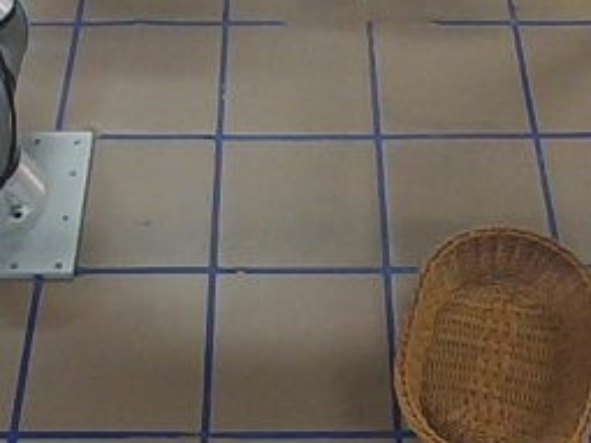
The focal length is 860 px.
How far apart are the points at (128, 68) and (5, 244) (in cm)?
36.9
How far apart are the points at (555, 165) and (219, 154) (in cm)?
50.0
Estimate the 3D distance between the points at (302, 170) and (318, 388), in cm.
35.3
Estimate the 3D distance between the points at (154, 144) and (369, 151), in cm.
32.6
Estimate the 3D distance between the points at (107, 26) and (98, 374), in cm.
63.2
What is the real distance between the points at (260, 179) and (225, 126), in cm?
11.6
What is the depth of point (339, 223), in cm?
122.1
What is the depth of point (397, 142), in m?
1.295
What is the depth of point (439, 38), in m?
1.398
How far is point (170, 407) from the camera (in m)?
1.083
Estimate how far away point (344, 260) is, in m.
1.190
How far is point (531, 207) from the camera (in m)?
1.231
